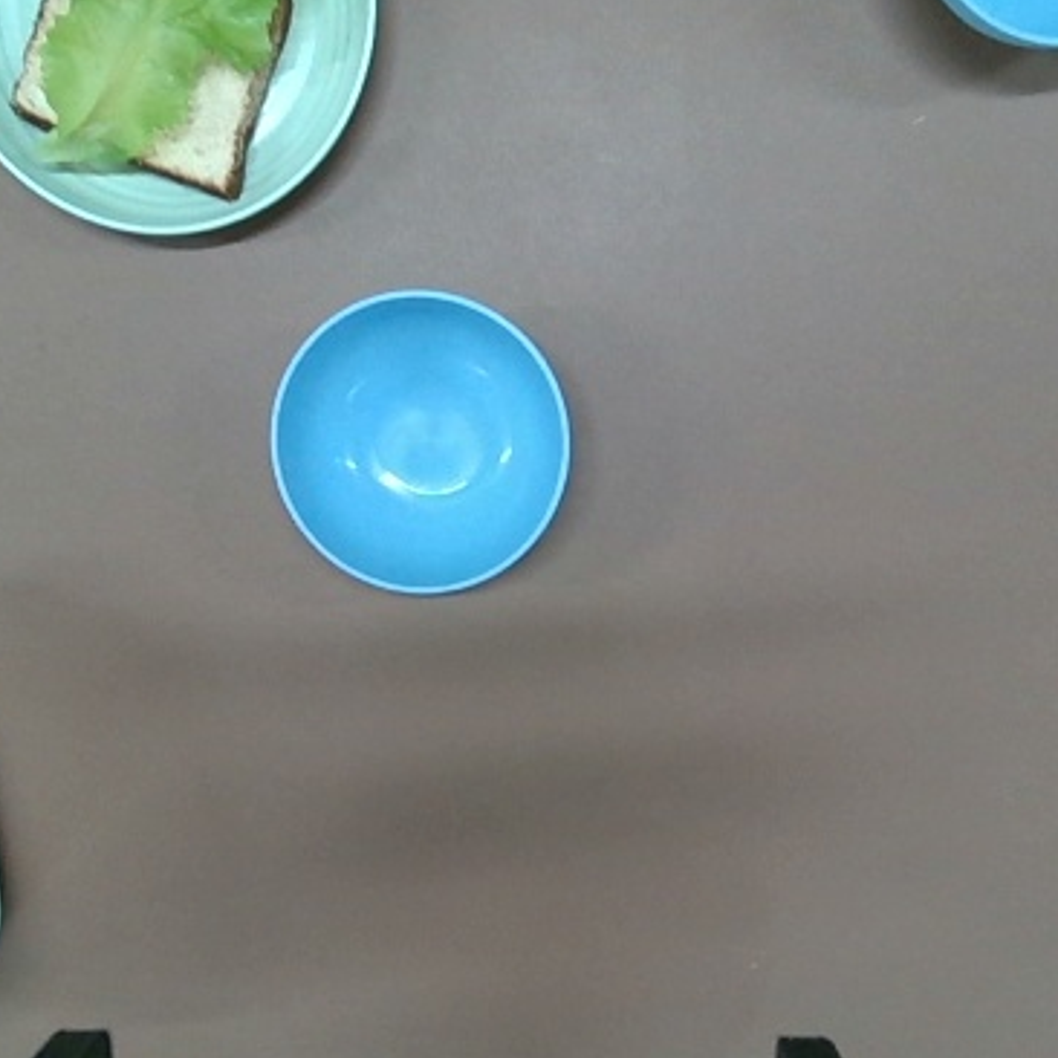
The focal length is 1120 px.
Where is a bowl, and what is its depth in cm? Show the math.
Position in the image: (417, 409)
Edges: (420, 293), (420, 594)
Apparent span = 594 − 293 = 301 px
Actual span ≈ 13.5 cm
Depth = focal length × actual span ÷ apparent span = 1120 × 13.5 ÷ 301 = 50.2 cm
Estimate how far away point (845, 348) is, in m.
0.537
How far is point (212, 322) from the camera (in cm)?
54.1
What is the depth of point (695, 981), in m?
0.616
